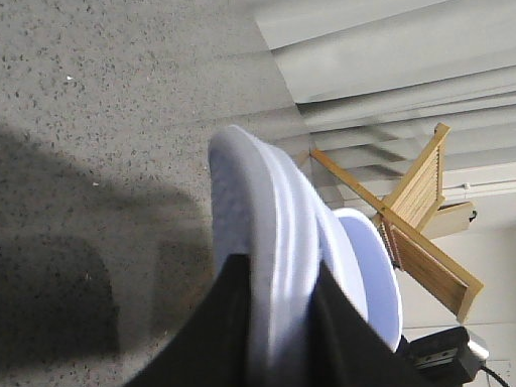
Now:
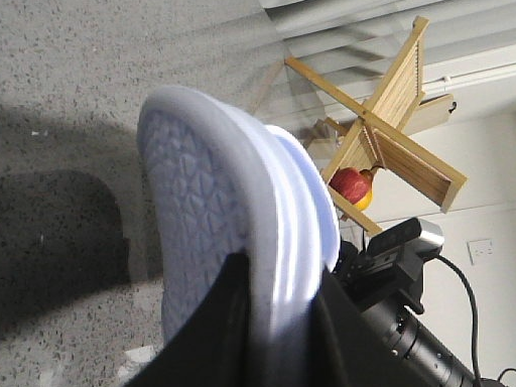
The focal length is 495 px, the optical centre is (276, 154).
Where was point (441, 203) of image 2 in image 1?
[457, 311]
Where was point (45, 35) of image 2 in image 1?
[115, 104]
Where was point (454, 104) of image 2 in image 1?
[473, 212]
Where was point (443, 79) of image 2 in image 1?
[464, 186]
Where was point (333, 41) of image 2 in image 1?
[357, 139]
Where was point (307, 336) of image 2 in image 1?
on the gripper
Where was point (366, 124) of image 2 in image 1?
[384, 220]
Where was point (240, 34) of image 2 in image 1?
[272, 123]
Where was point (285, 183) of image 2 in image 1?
moved
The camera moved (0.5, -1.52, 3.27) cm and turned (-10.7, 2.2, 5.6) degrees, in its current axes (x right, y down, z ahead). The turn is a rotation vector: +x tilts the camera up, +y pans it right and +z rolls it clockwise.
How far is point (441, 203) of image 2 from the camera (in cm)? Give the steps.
In image 1: (457, 311)
Lens distortion: small
Corrected for the turn = (457, 311) rotated by (10.7, -2.2, -5.6) degrees = (439, 196)
Shift in y = 196 - 203 = -7 px, too small to triangulate
Depth by eye ~ 110.1 cm
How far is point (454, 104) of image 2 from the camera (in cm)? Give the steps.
In image 1: (473, 212)
Lens distortion: small
Corrected for the turn = (473, 212) rotated by (10.7, -2.2, -5.6) degrees = (451, 101)
Shift in x = 451 - 454 = -3 px, too small to triangulate
Depth by eye ~ 161.9 cm
